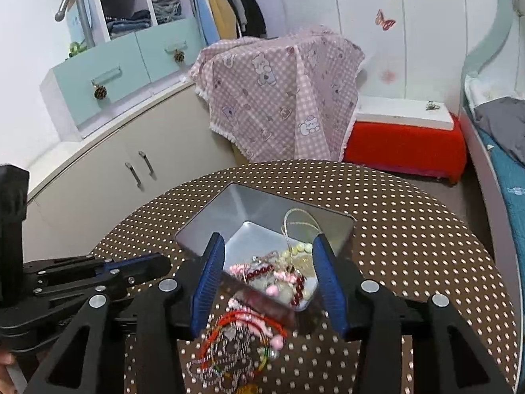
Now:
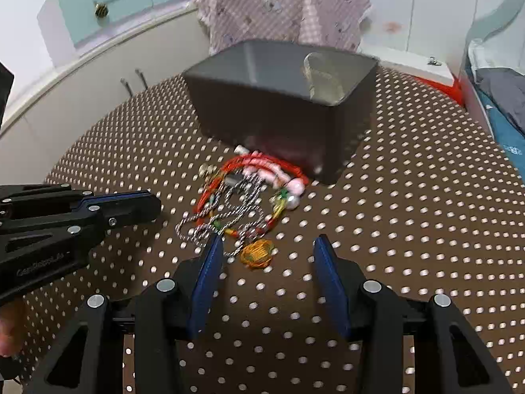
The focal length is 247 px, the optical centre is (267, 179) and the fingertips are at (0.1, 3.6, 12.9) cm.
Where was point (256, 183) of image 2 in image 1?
[246, 334]
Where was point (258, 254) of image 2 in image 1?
out of view
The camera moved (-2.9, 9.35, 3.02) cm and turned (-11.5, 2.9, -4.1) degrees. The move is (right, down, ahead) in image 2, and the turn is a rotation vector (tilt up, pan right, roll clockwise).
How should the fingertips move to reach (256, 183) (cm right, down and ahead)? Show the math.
Same point in image 1: (246, 334)
Lens distortion: too large to triangulate
Depth by eye ≈ 17.9 cm
Right of the camera = (x − centre x) × depth / focal length = (256 − 267) × 17.9 / 247 = -0.8 cm
Down from the camera = (y − centre y) × depth / focal length = (183 − 179) × 17.9 / 247 = 0.3 cm
Offset = (right, down, depth) − fingertips = (-0.8, 0.3, 17.9) − (0.1, 3.6, 12.9) = (-0.9, -3.3, 5.0) cm
If I closed now, would that point be between the fingertips? no
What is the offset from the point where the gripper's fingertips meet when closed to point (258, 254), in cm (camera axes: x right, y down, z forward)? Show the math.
Same point in image 1: out of view, so can't triangulate
Depth by eye ≈ 13.5 cm
Right of the camera = (x − centre x) × depth / focal length = (258 − 267) × 13.5 / 247 = -0.5 cm
Down from the camera = (y − centre y) × depth / focal length = (254 − 179) × 13.5 / 247 = 4.1 cm
Offset = (right, down, depth) − fingertips = (-0.5, 4.1, 13.5) − (0.1, 3.6, 12.9) = (-0.6, 0.5, 0.6) cm
If I closed now, would that point be between the fingertips? yes
